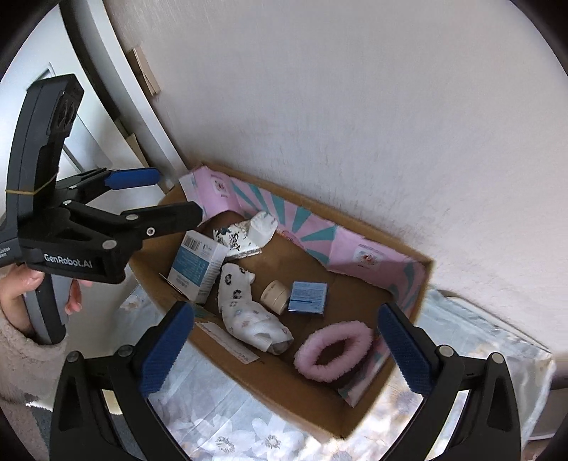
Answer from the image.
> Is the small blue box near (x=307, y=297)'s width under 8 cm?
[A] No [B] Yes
B
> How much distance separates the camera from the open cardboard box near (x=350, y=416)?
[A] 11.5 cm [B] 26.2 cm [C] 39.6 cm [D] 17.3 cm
A
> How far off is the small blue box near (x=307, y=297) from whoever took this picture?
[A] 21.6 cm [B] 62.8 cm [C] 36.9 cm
A
